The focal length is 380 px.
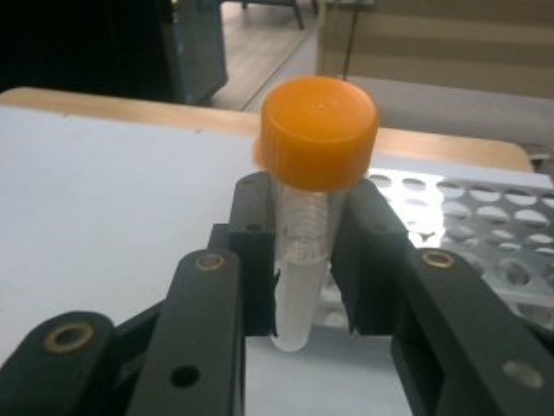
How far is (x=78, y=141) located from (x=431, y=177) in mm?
407

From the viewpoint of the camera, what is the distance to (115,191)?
1.258ft

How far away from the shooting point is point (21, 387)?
48 mm

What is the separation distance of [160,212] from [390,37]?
4.227 feet

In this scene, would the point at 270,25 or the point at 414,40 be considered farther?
the point at 270,25

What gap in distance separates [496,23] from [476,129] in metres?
0.718

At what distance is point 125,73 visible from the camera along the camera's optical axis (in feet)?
4.778

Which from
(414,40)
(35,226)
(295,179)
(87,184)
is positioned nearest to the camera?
(295,179)

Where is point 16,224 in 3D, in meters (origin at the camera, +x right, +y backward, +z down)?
(-0.243, -0.347, 0.015)

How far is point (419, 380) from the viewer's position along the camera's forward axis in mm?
69

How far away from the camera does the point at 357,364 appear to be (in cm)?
24.1

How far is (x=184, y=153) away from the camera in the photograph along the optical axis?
0.437 m

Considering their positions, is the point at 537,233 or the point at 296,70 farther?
the point at 296,70

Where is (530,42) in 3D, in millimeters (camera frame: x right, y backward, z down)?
(837, -1236, -546)

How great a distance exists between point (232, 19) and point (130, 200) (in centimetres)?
354.1

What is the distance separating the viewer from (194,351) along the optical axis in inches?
2.05

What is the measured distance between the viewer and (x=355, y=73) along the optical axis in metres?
1.479

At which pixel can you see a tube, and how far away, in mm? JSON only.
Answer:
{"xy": [307, 215], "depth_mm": 77}
